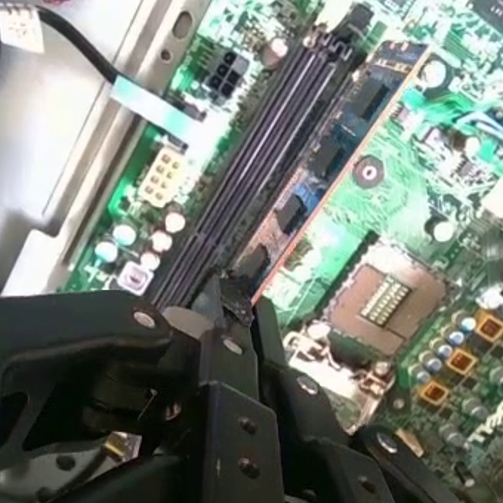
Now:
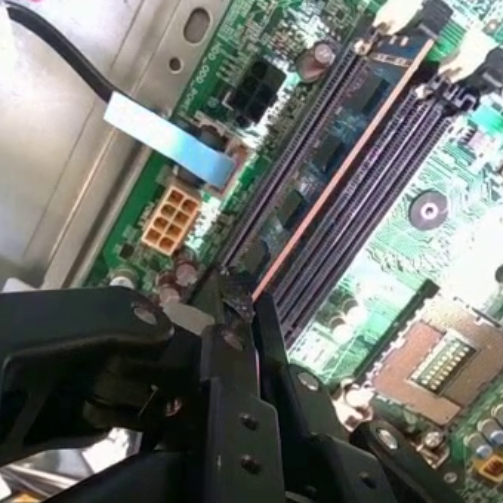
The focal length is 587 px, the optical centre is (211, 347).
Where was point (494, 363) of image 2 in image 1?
[429, 301]
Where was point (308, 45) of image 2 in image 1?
[267, 40]
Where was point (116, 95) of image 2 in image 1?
[119, 78]
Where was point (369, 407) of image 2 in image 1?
[327, 340]
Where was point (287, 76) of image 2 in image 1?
[252, 63]
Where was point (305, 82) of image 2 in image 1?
[267, 69]
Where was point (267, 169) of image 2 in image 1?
[238, 138]
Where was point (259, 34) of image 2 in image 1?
[230, 32]
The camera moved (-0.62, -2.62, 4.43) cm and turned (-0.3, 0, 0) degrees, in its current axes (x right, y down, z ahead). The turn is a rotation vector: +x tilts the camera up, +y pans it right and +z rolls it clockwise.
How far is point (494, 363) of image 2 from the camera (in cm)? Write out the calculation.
Same point in image 1: (429, 301)
Lens distortion: small
Without the rotation = (429, 301) rotated by (0.3, 0, 0) degrees = (429, 298)
Disparity in x = 429 - 494 = -65 px
Pixels from centre = 429 - 211 = 218 px
Depth = (focal length * move right - pixels from centre * move ahead) / disparity = (587 * (-0.62) - 218 * 4.43) / (-65) = (-363.94 - 965.74) / (-65) = -1329.68 / (-65) = 20.5 cm
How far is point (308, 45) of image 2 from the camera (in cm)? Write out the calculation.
Same point in image 1: (267, 40)
Lens distortion: small
Without the rotation = (267, 40) rotated by (0.3, 0, 0) degrees = (267, 36)
Disparity in x = 267 - 308 = -41 px
Pixels from centre = 267 - 211 = 56 px
Depth = (focal length * move right - pixels from centre * move ahead) / disparity = (587 * (-0.62) - 56 * 4.43) / (-41) = (-363.94 - 248.08) / (-41) = -612.02 / (-41) = 14.9 cm
